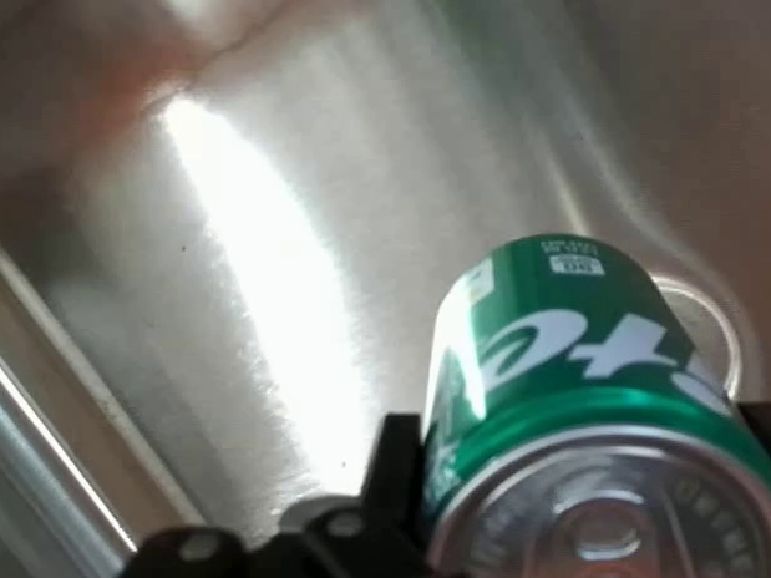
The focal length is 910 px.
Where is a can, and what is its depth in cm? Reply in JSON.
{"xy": [603, 488], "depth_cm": 12.8}
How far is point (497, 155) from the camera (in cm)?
27.4
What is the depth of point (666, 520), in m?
0.129
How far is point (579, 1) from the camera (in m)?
0.253
